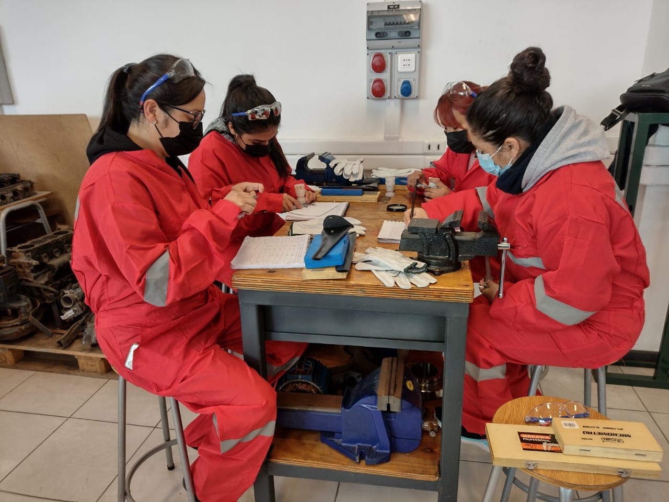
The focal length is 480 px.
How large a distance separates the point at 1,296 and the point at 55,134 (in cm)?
108

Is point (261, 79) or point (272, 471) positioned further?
point (261, 79)

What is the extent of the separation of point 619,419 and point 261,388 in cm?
167

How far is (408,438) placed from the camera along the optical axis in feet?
5.04

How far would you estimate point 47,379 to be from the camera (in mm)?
2502

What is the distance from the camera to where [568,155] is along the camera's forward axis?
4.30 ft

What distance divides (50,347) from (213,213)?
175cm

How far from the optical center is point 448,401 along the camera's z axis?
1360 millimetres

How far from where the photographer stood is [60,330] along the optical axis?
264cm

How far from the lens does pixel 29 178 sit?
3.12 meters

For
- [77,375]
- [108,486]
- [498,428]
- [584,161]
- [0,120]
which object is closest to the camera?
[498,428]

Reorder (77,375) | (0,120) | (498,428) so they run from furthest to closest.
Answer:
(0,120)
(77,375)
(498,428)

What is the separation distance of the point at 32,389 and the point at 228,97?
1765 millimetres

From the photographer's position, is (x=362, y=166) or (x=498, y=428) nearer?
(x=498, y=428)

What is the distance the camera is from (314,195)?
2137 millimetres

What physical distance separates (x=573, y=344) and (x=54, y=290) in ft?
8.14

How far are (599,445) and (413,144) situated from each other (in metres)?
2.03

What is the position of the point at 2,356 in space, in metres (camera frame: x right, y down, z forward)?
(-1.80, 0.58, 2.62)

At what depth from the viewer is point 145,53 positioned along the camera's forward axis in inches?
114

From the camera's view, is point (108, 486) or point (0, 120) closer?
point (108, 486)

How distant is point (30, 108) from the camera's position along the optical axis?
10.3 ft

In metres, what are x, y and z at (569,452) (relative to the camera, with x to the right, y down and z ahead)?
(0.47, 0.40, 0.97)

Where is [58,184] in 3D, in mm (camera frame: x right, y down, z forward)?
(-1770, -427, 3092)
